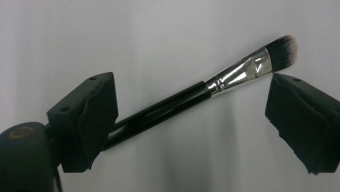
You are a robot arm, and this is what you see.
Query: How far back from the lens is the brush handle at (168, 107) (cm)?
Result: around 11.8 centimetres
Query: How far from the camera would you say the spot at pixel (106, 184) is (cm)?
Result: around 12.1 centimetres
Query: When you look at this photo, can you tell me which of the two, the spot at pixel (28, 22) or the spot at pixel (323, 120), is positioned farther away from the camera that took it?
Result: the spot at pixel (28, 22)
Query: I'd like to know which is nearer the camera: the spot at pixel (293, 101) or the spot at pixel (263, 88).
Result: the spot at pixel (293, 101)
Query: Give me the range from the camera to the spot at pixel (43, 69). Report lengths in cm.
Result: around 12.5 centimetres
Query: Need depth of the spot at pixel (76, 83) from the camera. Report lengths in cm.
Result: around 12.5 centimetres
